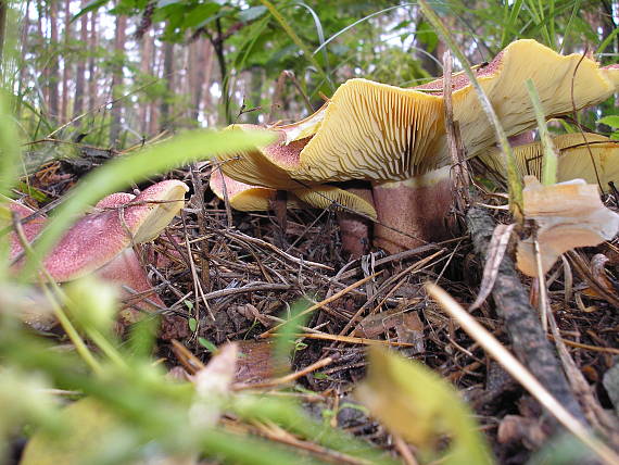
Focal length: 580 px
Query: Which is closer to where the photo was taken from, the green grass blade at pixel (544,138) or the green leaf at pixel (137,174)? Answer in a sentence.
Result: Looking at the green grass blade at pixel (544,138) and the green leaf at pixel (137,174), what sits nearer the lens is the green leaf.
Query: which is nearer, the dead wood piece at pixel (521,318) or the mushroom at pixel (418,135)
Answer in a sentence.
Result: Weighing the dead wood piece at pixel (521,318) against the mushroom at pixel (418,135) for camera distance, the nearer is the dead wood piece.
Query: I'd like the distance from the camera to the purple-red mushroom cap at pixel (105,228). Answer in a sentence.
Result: From the viewpoint of this photo, the purple-red mushroom cap at pixel (105,228) is 0.163 meters away.
